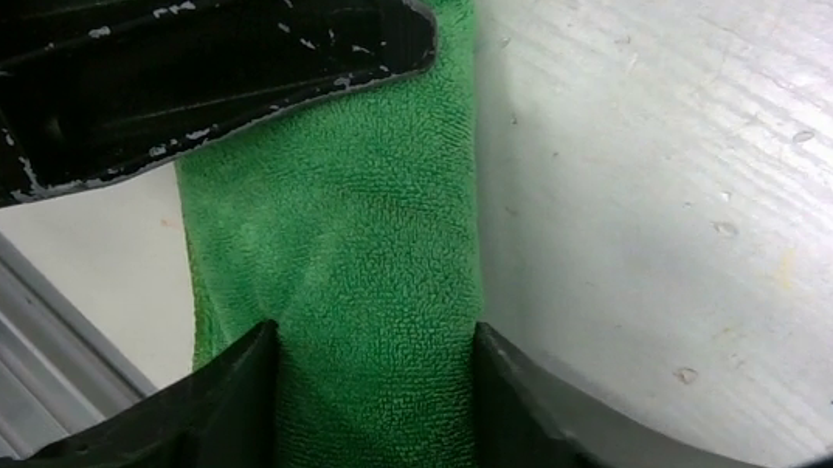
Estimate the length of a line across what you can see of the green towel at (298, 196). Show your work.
Actual size ≈ 7.0 cm
Edge pixels: (182, 199), (476, 192)
Apparent size = sqrt((476 - 182)^2 + (199 - 192)^2) = 294 px
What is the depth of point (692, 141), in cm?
14.1
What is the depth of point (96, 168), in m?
0.108
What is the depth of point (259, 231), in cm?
13.5
